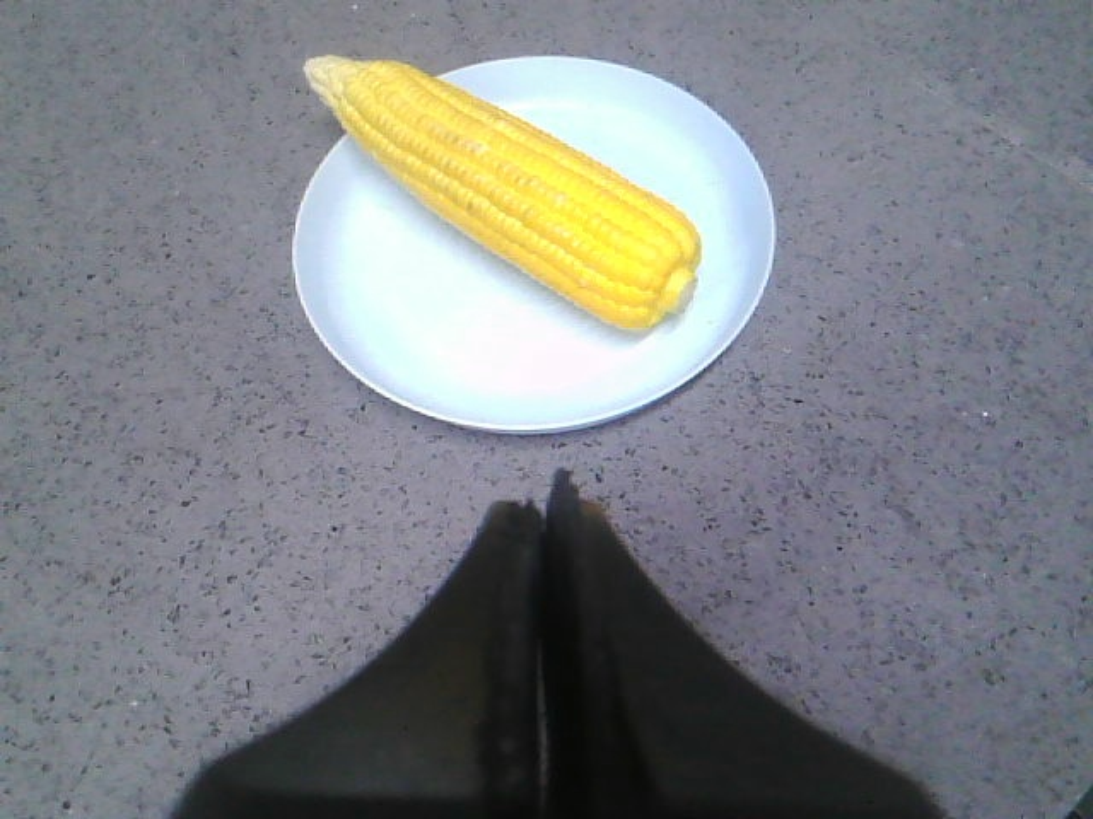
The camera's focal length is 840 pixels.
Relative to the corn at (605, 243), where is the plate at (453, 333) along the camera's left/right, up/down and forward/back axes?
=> left 55 mm, down 28 mm, forward 38 mm
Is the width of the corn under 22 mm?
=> no
